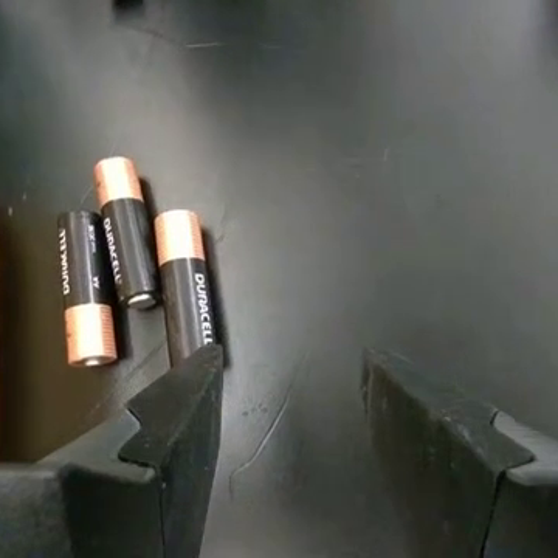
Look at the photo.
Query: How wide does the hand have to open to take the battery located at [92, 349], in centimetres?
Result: 1.4 cm.
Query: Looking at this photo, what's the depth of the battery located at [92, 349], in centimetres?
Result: 14.8 cm.
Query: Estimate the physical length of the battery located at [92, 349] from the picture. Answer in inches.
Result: 1.9 in.
